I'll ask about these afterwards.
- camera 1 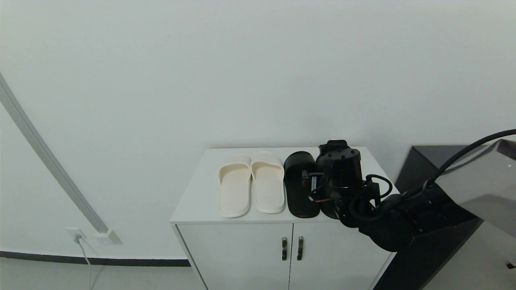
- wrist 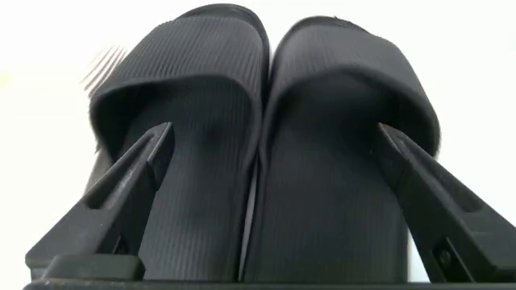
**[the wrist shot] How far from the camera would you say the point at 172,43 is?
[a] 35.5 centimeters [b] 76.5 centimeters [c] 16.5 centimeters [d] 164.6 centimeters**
c

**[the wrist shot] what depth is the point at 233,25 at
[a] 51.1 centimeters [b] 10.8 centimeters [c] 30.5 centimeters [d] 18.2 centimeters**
d

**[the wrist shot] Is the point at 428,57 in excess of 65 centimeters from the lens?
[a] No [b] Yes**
a

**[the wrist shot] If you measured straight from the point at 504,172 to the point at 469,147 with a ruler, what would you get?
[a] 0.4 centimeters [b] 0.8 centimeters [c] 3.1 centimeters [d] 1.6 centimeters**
c

